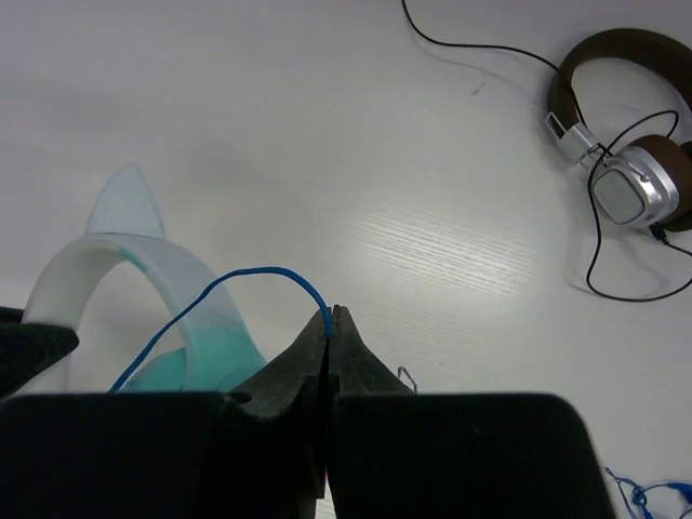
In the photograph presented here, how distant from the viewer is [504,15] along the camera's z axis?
17.25 inches

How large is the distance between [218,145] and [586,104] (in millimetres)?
363

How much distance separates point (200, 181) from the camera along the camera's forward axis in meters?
0.395

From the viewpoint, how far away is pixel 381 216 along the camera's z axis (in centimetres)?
39.8

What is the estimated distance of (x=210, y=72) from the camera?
413mm

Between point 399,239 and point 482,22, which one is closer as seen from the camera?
point 399,239

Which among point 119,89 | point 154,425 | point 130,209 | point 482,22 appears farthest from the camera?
point 482,22

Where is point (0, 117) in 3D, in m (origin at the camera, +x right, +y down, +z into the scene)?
(-0.325, -0.136, 0.395)

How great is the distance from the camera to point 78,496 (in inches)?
1.15

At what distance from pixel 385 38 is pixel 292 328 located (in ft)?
0.986

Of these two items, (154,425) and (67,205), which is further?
(67,205)

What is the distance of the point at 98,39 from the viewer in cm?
41.2

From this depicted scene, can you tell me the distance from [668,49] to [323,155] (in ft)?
1.136

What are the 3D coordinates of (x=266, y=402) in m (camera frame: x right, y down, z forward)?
(-0.014, 0.023, 0.071)

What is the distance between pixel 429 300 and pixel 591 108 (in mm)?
255

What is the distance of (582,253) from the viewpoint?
0.400 m

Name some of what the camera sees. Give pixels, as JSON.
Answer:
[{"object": "cable", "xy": [243, 271]}]

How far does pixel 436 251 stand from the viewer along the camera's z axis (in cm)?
39.4
